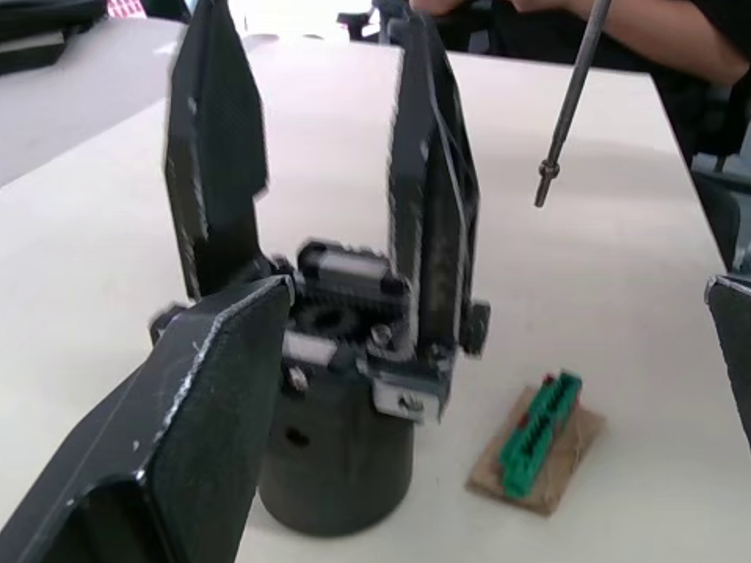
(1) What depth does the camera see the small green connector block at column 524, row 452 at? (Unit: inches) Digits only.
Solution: 7.7
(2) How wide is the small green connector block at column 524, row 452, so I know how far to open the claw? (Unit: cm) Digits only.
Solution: 1.2
